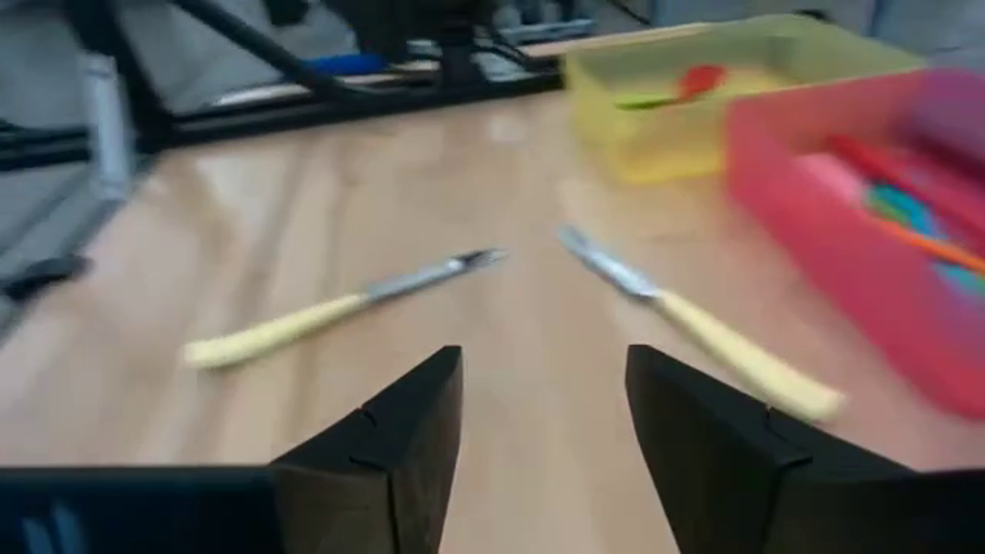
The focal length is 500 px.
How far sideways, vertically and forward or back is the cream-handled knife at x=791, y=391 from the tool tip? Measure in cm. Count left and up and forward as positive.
[-13.5, -8.1, 11.3]
